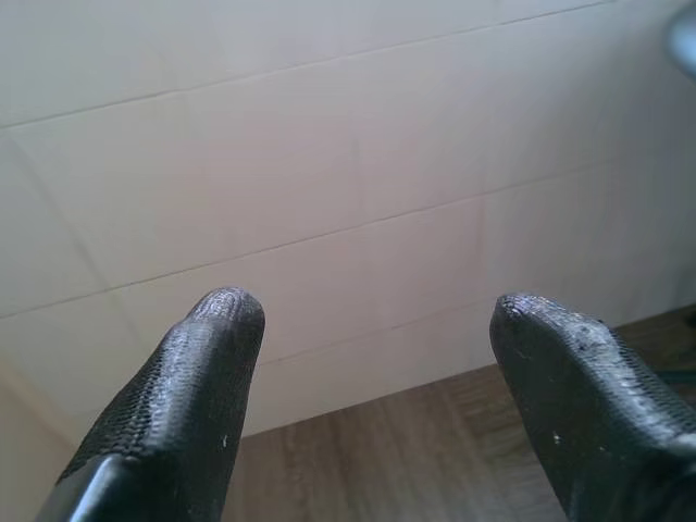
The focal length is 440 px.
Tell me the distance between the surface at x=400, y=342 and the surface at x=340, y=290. 20.0 cm
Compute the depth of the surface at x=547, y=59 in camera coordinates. 57.6 cm
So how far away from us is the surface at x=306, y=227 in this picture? 65.9 cm
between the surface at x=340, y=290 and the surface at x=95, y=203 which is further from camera the surface at x=340, y=290
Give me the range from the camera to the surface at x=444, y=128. 60.5 cm
